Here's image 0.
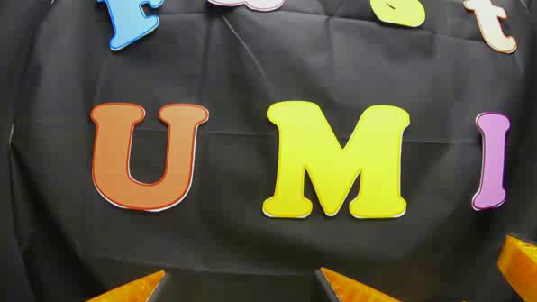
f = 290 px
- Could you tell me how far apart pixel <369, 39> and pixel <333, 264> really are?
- Around 64.7 centimeters.
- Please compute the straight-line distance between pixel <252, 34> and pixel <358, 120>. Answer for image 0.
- ~35.8 centimeters
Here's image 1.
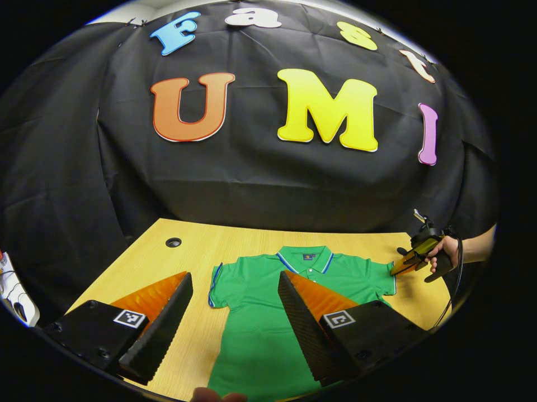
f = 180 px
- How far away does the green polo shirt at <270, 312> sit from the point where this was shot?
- That's 29.2 centimeters.
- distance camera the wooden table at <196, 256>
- 44.4 centimeters or so.
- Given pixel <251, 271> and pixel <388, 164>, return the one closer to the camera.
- Pixel <251, 271> sits closer.
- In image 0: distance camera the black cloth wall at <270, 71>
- Roughly 65.7 centimeters from the viewpoint.
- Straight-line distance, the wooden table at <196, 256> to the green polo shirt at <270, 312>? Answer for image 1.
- I get 26.9 centimeters.
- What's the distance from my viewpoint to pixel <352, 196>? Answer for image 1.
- 58.2 centimeters or so.
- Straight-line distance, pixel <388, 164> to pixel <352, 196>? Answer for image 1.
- Somewhere around 19.9 centimeters.
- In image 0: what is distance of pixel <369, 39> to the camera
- Looks like 68.5 centimeters.
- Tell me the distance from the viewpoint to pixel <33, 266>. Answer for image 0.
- That's 51.7 centimeters.
